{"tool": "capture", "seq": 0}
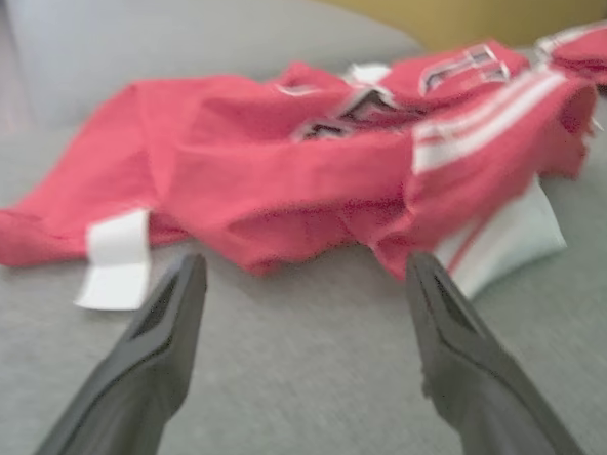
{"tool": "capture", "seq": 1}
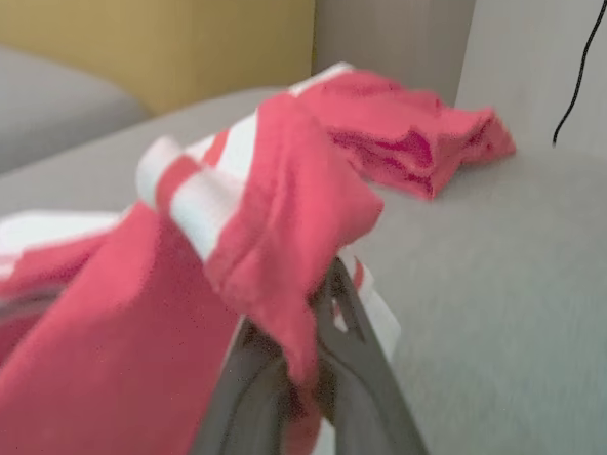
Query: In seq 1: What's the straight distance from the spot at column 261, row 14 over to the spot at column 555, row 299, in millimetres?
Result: Straight-line distance, the spot at column 261, row 14 to the spot at column 555, row 299: 608 mm.
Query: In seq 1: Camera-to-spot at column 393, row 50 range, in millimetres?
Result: Relative to the camera, the spot at column 393, row 50 sits at a depth of 822 mm.
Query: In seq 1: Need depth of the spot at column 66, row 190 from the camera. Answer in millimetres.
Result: The distance from the camera to the spot at column 66, row 190 is 331 mm.
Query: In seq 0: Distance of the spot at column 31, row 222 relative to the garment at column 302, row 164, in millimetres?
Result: A straight line from the garment at column 302, row 164 to the spot at column 31, row 222 would be 128 mm long.
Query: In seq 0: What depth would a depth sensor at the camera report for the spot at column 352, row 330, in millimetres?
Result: The scene depth at the spot at column 352, row 330 is 190 mm.
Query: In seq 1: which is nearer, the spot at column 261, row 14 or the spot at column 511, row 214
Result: Checking the spot at column 261, row 14 against the spot at column 511, row 214, the one with less depth is the spot at column 511, row 214.
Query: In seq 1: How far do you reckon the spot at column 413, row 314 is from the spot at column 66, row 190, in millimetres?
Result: Going straight from the spot at column 413, row 314 to the spot at column 66, row 190 covers 239 mm.
